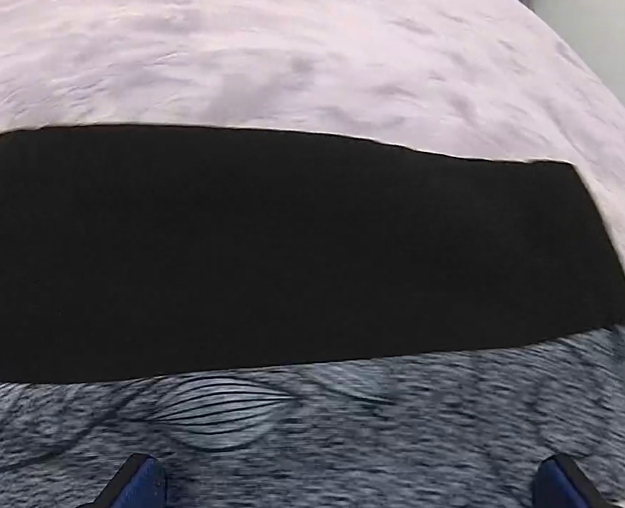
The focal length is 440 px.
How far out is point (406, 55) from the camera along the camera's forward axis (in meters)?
0.294

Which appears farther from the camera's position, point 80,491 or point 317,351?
point 317,351

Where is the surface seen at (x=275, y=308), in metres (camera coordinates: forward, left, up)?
(0.133, 0.011, -0.016)

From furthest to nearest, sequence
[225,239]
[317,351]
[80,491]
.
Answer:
[225,239]
[317,351]
[80,491]

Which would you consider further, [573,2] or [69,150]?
[573,2]

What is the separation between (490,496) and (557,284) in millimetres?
95

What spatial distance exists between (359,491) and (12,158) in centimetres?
19.2

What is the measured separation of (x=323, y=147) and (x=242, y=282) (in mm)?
77

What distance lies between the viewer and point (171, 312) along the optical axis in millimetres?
127

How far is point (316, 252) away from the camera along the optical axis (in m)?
0.149

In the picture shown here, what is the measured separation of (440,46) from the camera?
1.089 ft

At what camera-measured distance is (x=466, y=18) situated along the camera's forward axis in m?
0.436

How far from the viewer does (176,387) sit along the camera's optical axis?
0.366 feet

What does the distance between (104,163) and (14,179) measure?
42mm

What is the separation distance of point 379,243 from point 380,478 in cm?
8.2

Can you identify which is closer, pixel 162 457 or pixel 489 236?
pixel 162 457

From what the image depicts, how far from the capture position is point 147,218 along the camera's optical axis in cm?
14.9

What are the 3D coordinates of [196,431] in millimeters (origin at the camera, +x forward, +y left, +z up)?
(106, 31, -45)

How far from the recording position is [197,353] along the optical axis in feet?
0.392

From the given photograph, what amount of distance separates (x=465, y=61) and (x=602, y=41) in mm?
1363

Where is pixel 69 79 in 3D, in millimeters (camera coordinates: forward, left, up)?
(212, 139, 106)

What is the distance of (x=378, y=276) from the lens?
0.482 feet

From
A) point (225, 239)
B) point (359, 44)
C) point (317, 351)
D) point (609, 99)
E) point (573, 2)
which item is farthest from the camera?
point (573, 2)
